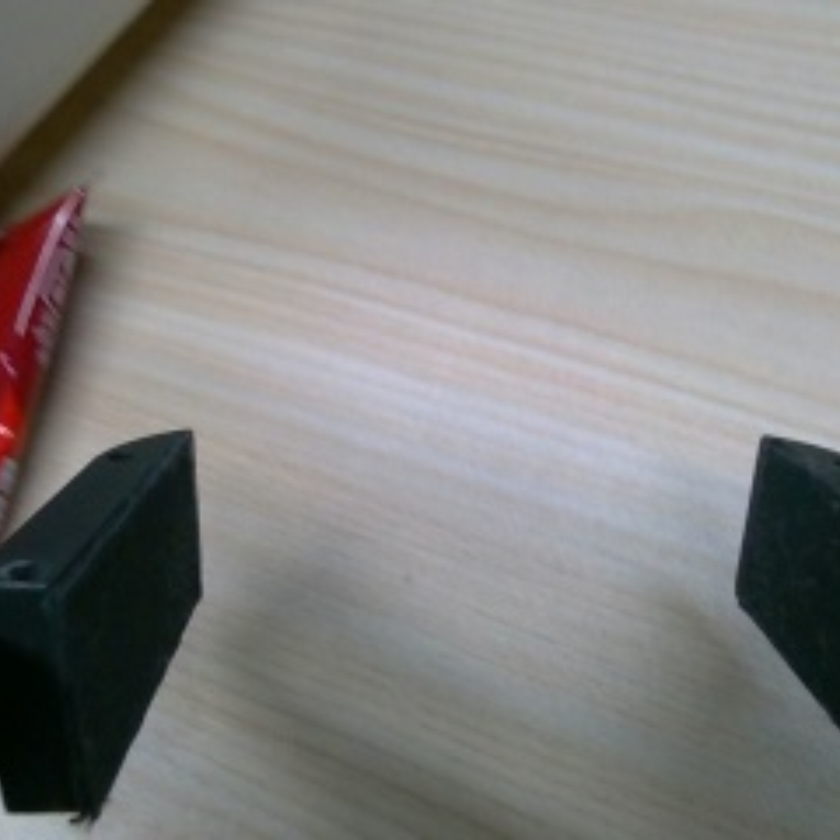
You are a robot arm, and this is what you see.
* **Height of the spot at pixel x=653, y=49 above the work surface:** 0 cm
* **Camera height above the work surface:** 11 cm
